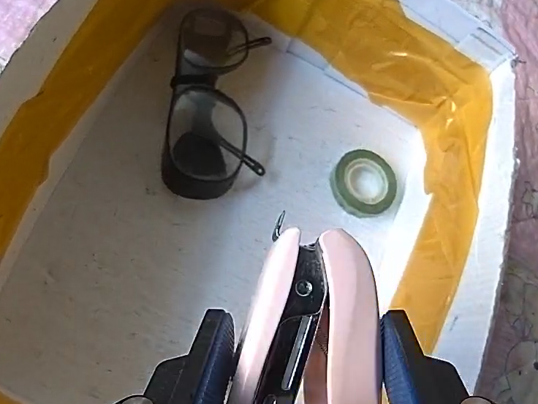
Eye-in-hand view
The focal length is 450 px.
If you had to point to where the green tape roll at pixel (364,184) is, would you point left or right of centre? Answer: right
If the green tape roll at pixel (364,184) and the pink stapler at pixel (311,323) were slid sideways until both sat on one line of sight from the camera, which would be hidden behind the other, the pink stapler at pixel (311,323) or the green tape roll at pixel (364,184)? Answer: the green tape roll
